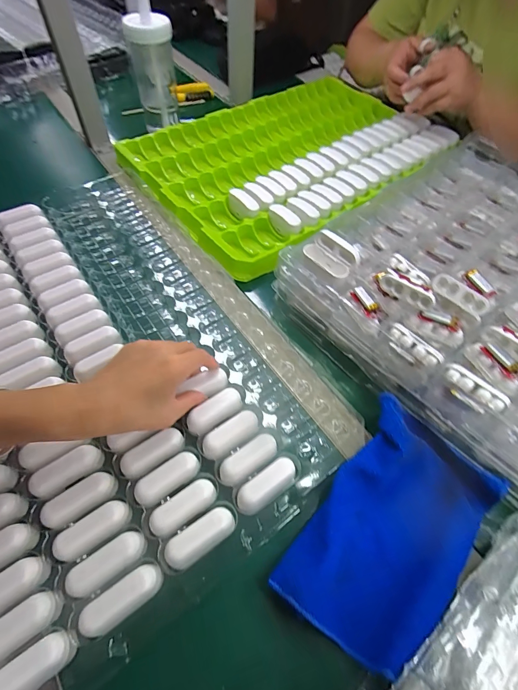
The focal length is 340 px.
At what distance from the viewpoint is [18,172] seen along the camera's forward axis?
91.6cm

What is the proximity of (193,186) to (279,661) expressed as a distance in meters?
0.647

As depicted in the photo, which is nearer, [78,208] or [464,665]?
[464,665]

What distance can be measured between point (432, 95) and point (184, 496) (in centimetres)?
73.3

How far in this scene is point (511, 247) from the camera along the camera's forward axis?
488 mm

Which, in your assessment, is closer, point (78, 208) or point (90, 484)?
point (90, 484)

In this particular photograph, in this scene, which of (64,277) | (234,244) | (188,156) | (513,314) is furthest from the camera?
(188,156)

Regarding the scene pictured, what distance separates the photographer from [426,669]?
22.5 cm

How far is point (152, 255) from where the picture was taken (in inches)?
20.40

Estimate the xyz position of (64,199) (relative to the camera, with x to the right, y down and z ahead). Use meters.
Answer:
(-0.331, -0.248, 0.584)

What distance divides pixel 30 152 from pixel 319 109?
2.224 ft

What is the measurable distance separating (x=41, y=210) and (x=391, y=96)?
2.188 feet

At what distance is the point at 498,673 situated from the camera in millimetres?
231

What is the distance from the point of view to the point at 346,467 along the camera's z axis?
0.335 meters

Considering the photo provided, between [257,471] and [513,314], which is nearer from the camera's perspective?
[257,471]

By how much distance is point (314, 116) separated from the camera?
0.733m

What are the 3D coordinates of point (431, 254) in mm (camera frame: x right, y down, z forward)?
(241, -127, 480)

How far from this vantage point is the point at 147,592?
27.6 centimetres

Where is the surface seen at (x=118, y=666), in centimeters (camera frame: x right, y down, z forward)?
(-11.0, 25.2, 26.9)

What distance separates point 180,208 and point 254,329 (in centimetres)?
24.7

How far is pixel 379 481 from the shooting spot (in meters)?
0.328

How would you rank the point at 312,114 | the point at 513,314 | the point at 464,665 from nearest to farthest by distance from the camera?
the point at 464,665, the point at 513,314, the point at 312,114

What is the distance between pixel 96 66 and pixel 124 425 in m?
0.966
